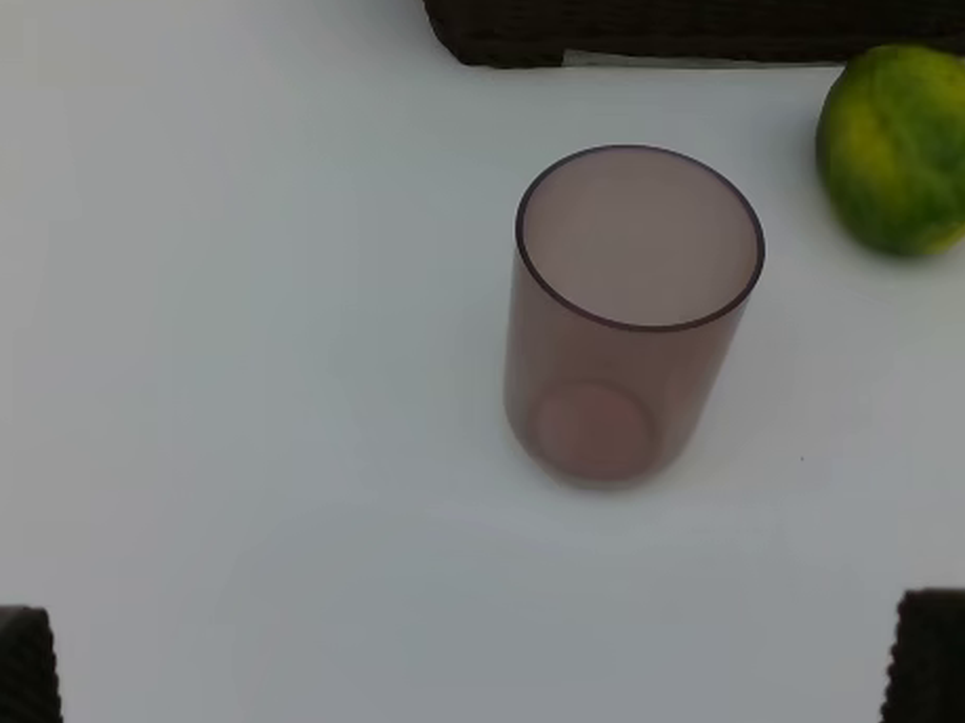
Operator: In a horizontally flipped copy of this photo, is the mauve cup to the left or right of the green fruit at (911, 137)?
Robot: Right.
Operator: For a narrow frame that holds only half the photo, left or right, which half should go in so the mauve cup is excluded?
Robot: Left.
Operator: Which side should I shove the green fruit at (911, 137) from, right or left, so it slides out of the frame across the closer side edge?
Robot: Left.
